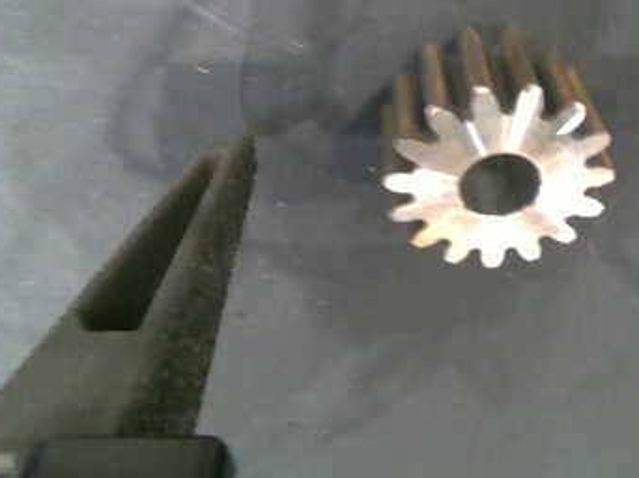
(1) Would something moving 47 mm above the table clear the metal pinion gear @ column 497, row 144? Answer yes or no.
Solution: yes
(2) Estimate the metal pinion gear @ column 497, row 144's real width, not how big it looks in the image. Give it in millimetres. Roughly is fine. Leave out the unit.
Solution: 40
